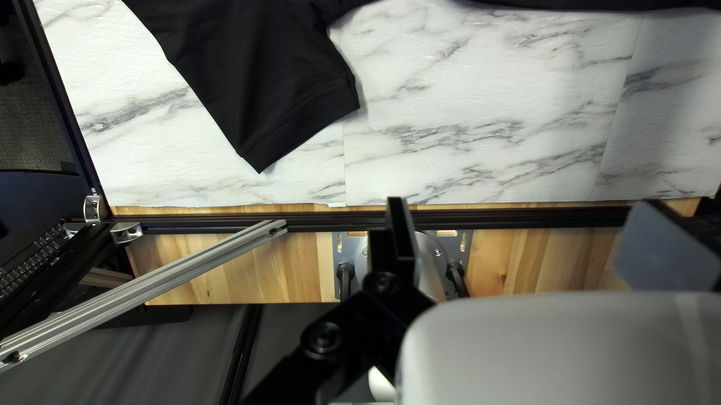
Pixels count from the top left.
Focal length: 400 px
Quick one: how much further out is point [601, 202] than point [188, 276]?
1. 3.2 cm 2. 6.6 cm
2
Quick one: how much further out is point [245, 242] than the slanted metal bar located at [150, 289]?
1. 3.1 cm 2. 14.2 cm 3. 6.6 cm
3
Is point [89, 64] less than 93 cm away from where the picture was taken?
1. No 2. Yes
2
Can you tell how far point [689, 87] is from the camera?
1. 42.9 cm 2. 20.6 cm
1
